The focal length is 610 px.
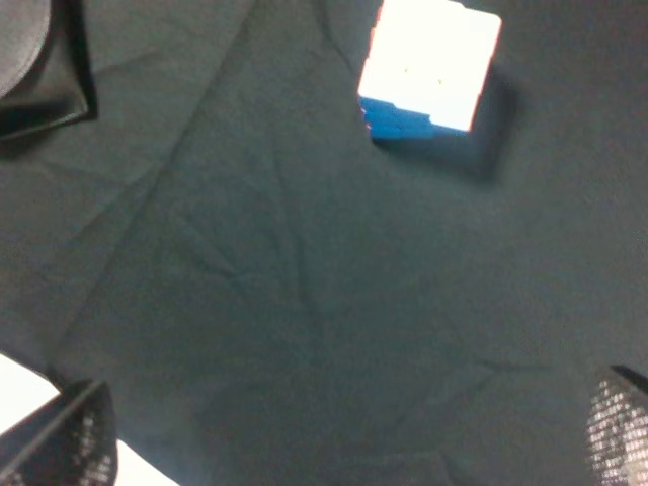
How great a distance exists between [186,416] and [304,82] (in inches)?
8.04

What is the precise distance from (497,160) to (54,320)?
272 mm

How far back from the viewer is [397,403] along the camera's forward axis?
352 millimetres

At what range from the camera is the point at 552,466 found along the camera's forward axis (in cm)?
34.7

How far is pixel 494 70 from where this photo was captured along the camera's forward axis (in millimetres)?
350

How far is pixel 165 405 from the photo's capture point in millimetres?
359

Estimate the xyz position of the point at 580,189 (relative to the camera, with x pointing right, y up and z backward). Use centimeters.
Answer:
(14.2, 3.1, -34.7)

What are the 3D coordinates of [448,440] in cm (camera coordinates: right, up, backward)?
(6.9, -11.1, -35.0)

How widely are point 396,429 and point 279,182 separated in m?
0.16

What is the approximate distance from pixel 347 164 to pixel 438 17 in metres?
0.09

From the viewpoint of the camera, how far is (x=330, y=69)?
355 millimetres

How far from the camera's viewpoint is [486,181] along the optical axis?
1.148 ft

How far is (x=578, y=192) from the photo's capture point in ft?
1.14

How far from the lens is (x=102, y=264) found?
0.36 m

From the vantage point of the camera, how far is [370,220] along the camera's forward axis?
354mm

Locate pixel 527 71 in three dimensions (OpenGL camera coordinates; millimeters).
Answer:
(112, 97, -349)

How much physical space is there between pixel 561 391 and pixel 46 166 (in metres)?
0.32

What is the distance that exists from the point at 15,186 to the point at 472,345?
28.1cm
